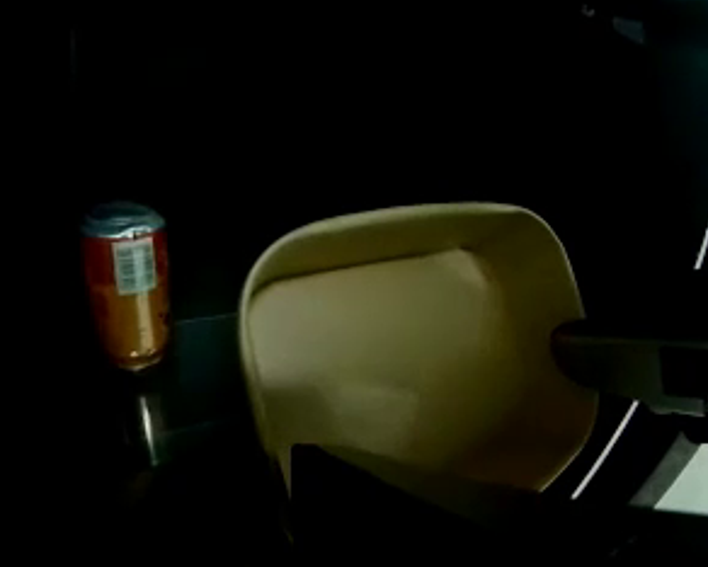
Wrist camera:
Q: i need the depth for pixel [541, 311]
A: Roughly 20 centimeters from the viewpoint.
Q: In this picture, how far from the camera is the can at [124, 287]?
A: About 20 centimeters from the camera.
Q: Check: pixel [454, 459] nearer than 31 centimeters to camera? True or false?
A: True.
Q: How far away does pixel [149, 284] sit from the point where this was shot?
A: About 22 centimeters.
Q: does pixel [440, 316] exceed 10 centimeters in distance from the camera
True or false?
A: True.
